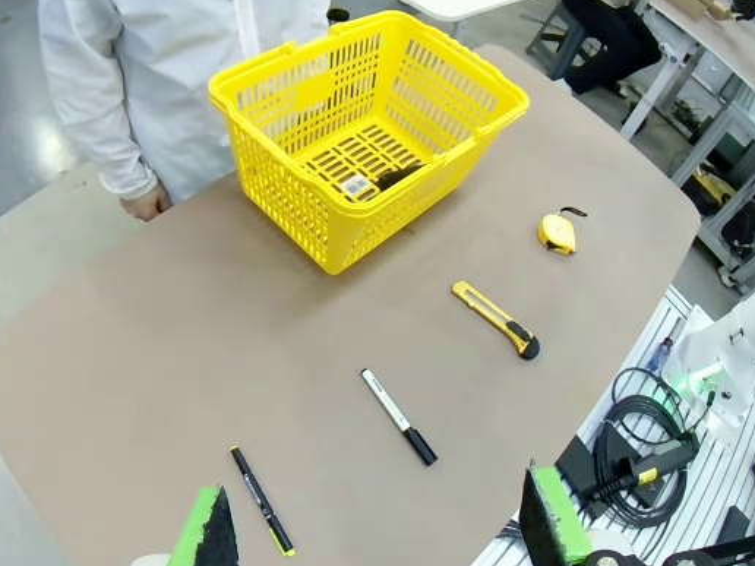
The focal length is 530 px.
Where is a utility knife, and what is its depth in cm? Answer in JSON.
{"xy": [498, 318], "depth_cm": 69.5}
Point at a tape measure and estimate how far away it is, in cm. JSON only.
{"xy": [555, 231], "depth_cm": 76.2}
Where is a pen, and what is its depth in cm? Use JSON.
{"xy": [261, 500], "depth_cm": 55.2}
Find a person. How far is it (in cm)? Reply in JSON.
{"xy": [151, 59], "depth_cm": 63.9}
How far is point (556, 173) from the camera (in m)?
0.85
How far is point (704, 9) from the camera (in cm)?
144.9
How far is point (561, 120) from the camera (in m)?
0.93
